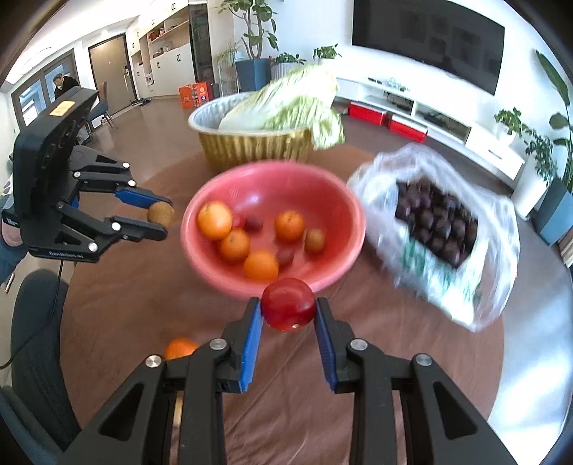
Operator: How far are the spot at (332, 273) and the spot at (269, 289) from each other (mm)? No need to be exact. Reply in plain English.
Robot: Best guess: 78 millimeters.
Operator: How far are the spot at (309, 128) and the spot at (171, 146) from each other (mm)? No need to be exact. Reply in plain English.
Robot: Best guess: 1786 millimeters.
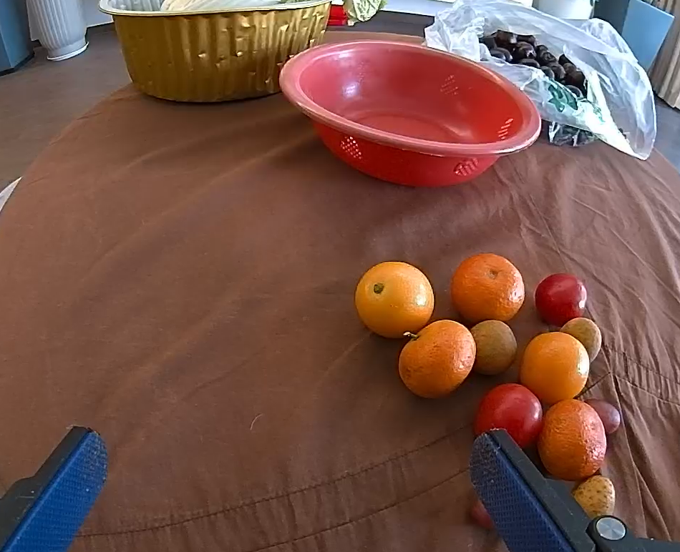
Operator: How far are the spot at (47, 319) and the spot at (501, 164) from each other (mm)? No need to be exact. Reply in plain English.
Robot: Best guess: 350 millimeters.
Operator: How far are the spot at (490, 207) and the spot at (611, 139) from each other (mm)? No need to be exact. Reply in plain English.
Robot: Best guess: 197 millimeters.
